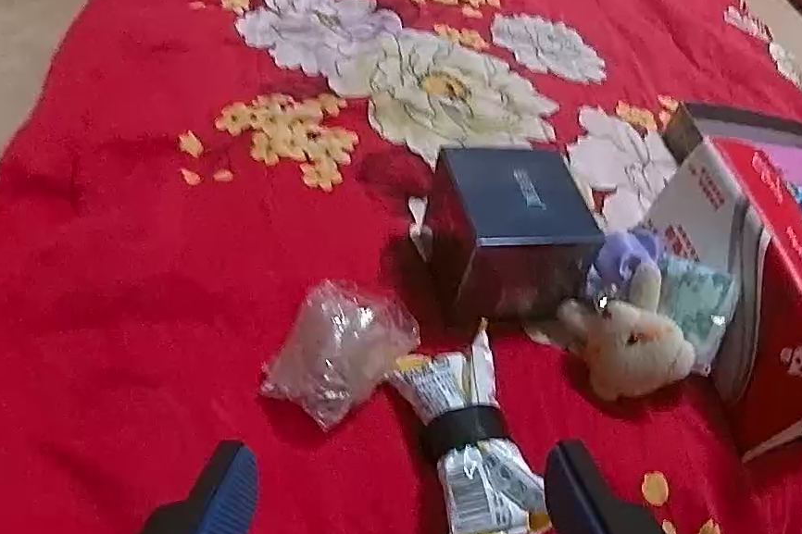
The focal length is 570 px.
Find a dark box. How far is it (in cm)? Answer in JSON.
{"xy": [519, 233], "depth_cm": 27.0}
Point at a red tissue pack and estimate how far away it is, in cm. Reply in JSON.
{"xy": [792, 304], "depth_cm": 25.2}
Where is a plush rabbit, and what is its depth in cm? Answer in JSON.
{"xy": [633, 351], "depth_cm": 27.4}
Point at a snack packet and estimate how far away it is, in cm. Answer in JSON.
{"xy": [476, 451], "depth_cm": 24.2}
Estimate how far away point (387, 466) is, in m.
0.259
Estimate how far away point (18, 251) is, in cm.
27.0
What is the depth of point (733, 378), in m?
0.292
